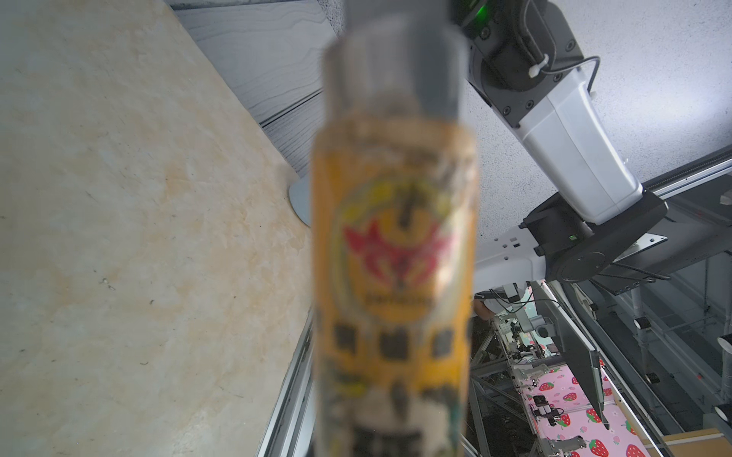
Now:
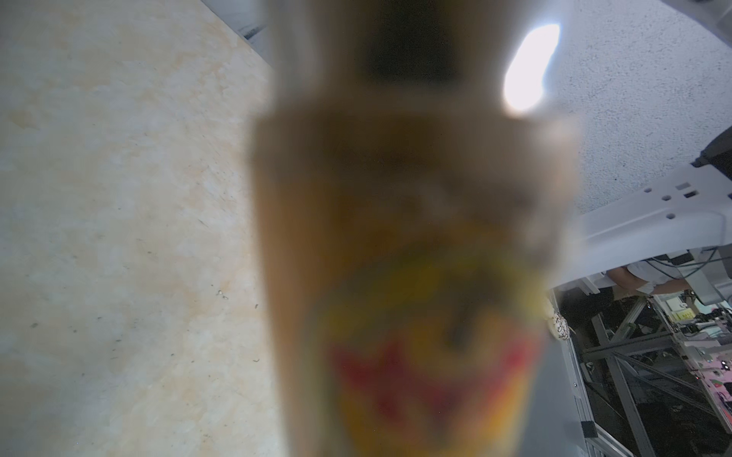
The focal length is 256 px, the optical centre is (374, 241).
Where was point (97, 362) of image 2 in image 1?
out of view
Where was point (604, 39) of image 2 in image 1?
[482, 136]
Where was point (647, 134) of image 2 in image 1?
[500, 207]
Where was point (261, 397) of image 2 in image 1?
[151, 406]
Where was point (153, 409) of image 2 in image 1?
out of view
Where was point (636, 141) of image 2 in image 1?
[495, 210]
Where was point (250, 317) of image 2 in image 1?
[148, 315]
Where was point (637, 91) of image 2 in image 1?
[497, 177]
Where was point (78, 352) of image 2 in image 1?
out of view
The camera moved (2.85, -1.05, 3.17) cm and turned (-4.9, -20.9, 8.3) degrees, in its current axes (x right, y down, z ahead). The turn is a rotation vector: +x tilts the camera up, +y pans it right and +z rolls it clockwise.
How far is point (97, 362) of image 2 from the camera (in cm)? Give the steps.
In image 1: out of view, so can't triangulate
Depth by eye ≈ 18.7 cm
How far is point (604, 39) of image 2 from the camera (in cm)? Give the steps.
In image 1: (482, 136)
Lens distortion: small, but non-square pixels can throw off triangulation
Depth by eye ≈ 38.8 cm
